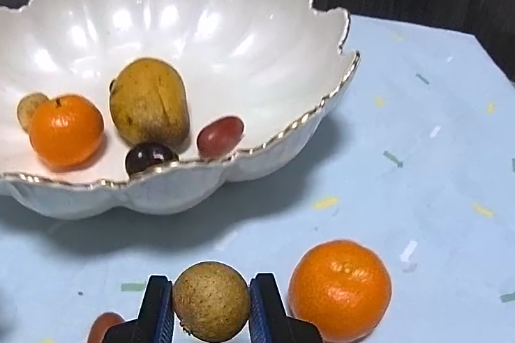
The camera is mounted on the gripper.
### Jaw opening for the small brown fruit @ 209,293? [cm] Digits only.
1.9

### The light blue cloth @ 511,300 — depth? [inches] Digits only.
6.9

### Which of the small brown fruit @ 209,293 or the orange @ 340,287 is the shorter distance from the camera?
small brown fruit

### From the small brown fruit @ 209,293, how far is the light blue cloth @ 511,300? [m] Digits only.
0.173

